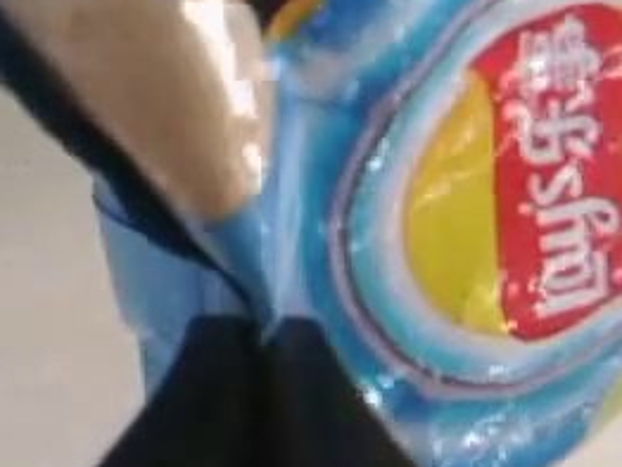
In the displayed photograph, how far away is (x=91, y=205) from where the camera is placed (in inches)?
7.59

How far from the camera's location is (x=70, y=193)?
0.190 meters

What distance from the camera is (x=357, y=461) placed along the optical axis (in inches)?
3.52

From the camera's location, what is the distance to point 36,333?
196mm

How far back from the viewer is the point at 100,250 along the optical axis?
0.646 ft

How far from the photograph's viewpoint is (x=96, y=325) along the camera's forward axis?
0.202m

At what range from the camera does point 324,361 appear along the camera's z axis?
107 millimetres

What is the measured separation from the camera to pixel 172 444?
0.091 m

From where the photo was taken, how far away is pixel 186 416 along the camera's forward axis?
0.095 meters
